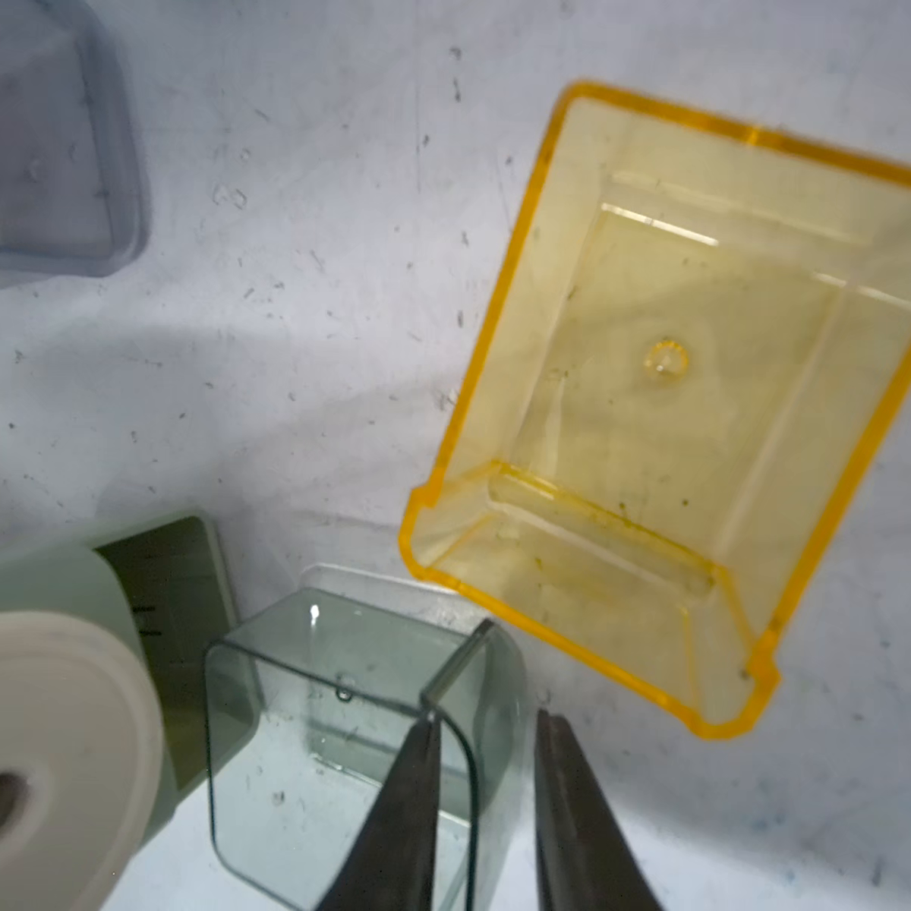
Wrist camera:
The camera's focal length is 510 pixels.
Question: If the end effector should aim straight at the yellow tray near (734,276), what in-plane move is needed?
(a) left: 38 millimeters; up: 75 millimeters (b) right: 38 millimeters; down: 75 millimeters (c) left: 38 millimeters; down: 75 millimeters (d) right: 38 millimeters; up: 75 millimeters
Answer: (d) right: 38 millimeters; up: 75 millimeters

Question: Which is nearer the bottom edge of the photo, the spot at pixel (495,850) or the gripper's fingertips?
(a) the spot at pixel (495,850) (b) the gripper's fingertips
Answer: (a) the spot at pixel (495,850)

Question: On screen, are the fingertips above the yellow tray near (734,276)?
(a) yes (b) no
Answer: (b) no

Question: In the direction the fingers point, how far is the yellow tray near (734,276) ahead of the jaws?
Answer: 22 millimeters

